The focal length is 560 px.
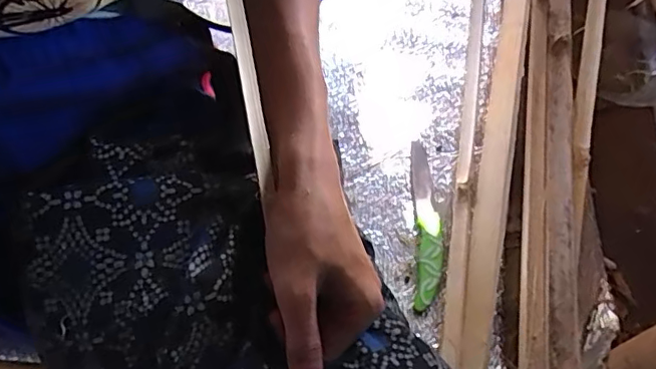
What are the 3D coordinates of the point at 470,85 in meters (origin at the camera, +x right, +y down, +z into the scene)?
(0.158, -0.109, 0.616)

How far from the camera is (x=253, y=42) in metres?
0.347

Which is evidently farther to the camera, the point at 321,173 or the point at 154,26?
the point at 154,26

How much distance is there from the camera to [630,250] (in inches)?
22.16

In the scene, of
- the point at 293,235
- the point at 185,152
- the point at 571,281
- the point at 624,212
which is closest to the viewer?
the point at 293,235

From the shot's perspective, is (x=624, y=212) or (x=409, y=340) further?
(x=624, y=212)

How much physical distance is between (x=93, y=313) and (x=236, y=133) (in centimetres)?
15.4

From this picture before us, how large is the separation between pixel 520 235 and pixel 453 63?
0.221 metres

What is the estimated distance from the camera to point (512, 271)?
49.6 cm

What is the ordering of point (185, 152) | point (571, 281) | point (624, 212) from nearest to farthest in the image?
point (185, 152) < point (571, 281) < point (624, 212)

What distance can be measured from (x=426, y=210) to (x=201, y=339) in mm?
282

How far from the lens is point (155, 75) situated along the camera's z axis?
1.280ft

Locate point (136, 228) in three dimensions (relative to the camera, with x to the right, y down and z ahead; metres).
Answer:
(-0.116, 0.026, 0.339)

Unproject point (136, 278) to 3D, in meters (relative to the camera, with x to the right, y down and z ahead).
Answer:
(-0.112, 0.055, 0.328)

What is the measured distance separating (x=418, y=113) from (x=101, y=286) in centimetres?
38.2

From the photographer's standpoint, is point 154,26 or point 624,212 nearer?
point 154,26

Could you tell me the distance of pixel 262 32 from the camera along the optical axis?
35.0 cm

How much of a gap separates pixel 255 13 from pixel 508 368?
1.125 feet

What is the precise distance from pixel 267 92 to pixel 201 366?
0.165 meters

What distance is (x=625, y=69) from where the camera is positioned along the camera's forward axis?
0.664 m

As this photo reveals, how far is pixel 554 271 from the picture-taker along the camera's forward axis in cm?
49.0

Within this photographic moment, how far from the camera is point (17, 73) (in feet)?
1.105

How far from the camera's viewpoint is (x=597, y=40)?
0.645m
